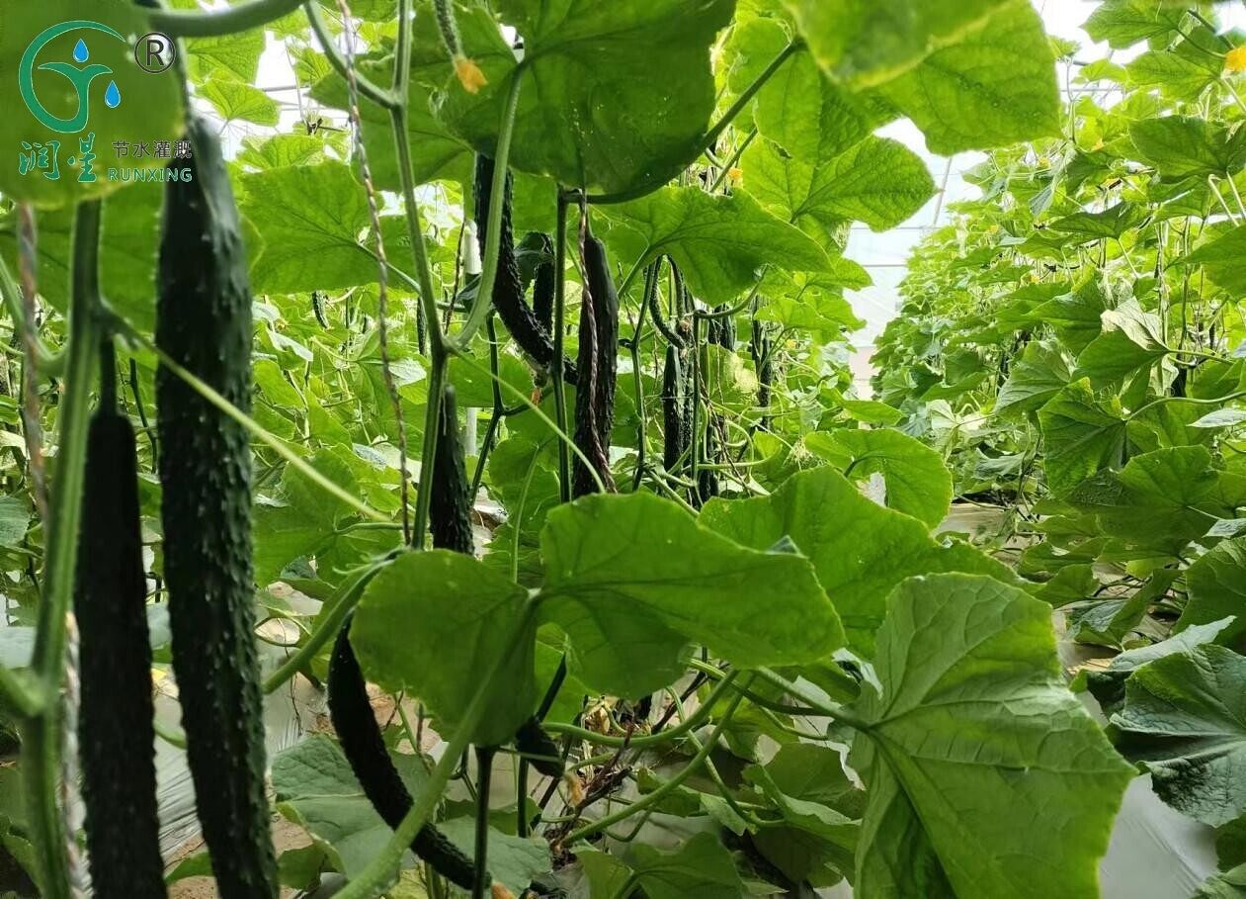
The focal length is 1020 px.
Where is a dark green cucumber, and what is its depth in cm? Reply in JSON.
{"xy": [381, 764], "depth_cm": 65.4}
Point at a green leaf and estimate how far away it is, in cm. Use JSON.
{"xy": [979, 752], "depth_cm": 69.3}
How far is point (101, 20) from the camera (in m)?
0.475
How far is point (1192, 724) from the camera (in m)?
1.023
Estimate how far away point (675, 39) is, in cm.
68.8
